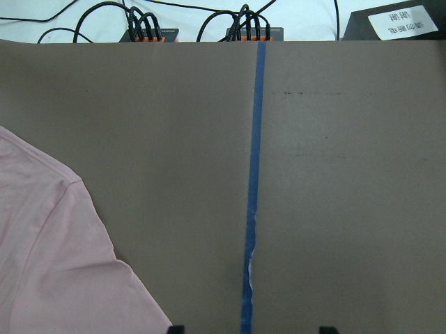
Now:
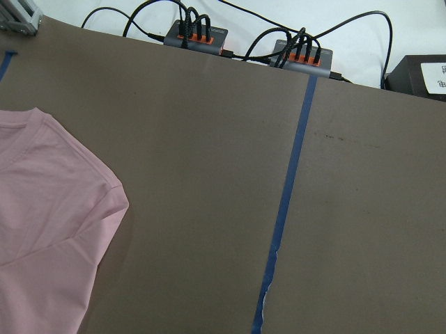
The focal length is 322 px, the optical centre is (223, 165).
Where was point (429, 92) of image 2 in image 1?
[382, 39]
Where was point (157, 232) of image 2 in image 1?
[124, 219]
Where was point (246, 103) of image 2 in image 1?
[199, 78]
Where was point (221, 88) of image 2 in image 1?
[173, 69]
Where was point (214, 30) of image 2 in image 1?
[164, 31]
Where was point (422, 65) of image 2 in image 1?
[370, 17]
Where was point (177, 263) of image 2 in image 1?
[149, 248]
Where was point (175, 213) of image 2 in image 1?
[141, 197]
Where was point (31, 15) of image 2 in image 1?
out of view
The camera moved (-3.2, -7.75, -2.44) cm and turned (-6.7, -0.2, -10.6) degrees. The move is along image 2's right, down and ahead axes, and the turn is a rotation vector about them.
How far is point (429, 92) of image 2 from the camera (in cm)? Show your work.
Match in image 1: (382, 39)
Lens distortion: small
Corrected for the turn = (382, 39) rotated by (6.7, 0.2, 10.6) degrees = (416, 27)
Disparity in y = 27 − 92 = -65 px
Pixels from centre = 27 − 165 = -138 px
Depth = (focal length × move down − pixels from centre × move ahead) ÷ disparity = (322 × (-7.75) − (-138) × (-2.44)) ÷ (-65) = (-2495.5 − 336.72) ÷ (-65) = -2832.22 ÷ (-65) = 43.6 cm
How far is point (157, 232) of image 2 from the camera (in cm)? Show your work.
Match in image 1: (124, 219)
Lens distortion: small
Corrected for the turn = (124, 219) rotated by (6.7, 0.2, 10.6) degrees = (121, 162)
Disparity in y = 162 − 232 = -70 px
Pixels from centre = 162 − 165 = -3 px
Depth = (focal length × move down − pixels from centre × move ahead) ÷ disparity = (322 × (-7.75) − (-3) × (-2.44)) ÷ (-70) = (-2495.5 − 7.32) ÷ (-70) = -2502.82 ÷ (-70) = 35.8 cm
